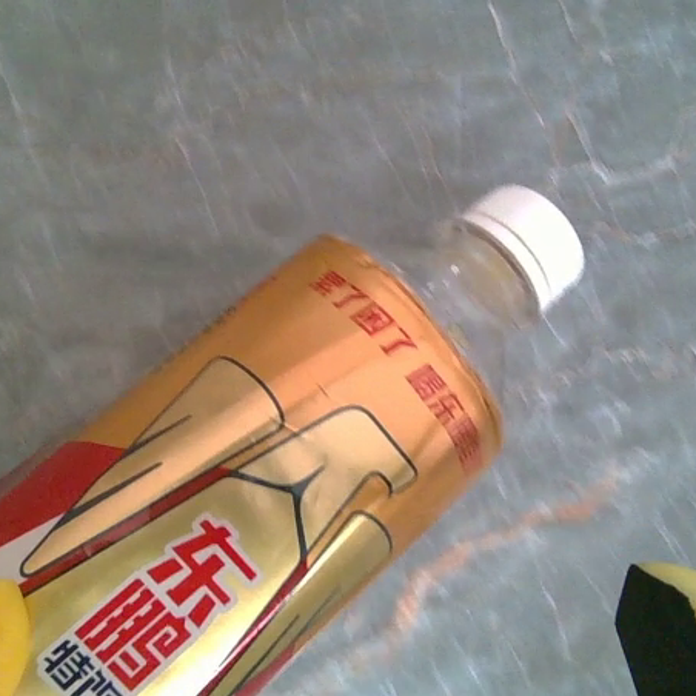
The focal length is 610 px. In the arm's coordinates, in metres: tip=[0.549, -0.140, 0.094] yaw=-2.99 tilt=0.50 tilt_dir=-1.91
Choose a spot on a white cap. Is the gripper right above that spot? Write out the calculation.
White cap: pixel (519, 219)
Spot straight below the gripper: (305, 574)
Gap right in the picture: about 0.055 m
Gap up in the picture: about 0.067 m
Picture right, in the arm's axes = (cos(yaw), sin(yaw)) = (cos(-2.99), sin(-2.99)) = (-0.989, -0.151)
Picture up, in the arm's axes = (-sin(yaw), cos(yaw)) = (0.151, -0.989)
Move = gap right * picture right + gap up * picture up = 0.055 * (-0.989, -0.151) + 0.067 * (0.151, -0.989) = (-0.044, -0.075) m
New position = tip + move = (0.549, -0.140) + (-0.044, -0.075) = (0.505, -0.215) m
Length of the move = sqrt((-0.044)^2 + (-0.075)^2) = 0.087 m
Lined up (within 0.02 m)? 0.087 >= 0.02, so no
